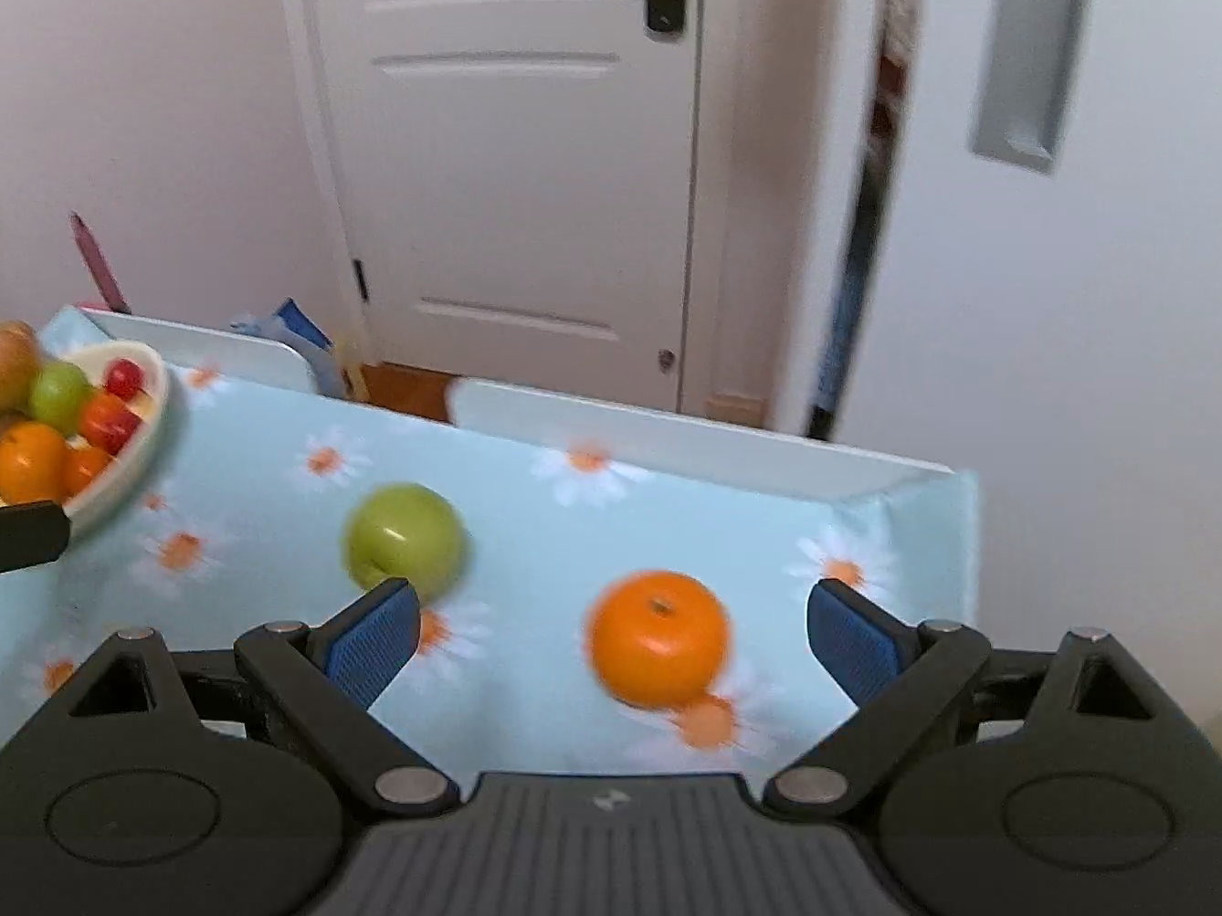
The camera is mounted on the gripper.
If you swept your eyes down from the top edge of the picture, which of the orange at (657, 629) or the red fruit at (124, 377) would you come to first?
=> The red fruit.
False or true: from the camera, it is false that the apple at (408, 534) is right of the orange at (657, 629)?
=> True.
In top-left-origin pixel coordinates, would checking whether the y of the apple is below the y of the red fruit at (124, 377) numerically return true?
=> No.
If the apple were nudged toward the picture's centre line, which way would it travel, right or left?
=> Right.
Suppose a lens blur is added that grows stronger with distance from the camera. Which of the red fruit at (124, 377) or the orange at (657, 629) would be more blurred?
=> The red fruit.
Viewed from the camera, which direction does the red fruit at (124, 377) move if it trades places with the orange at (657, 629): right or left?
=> Right.
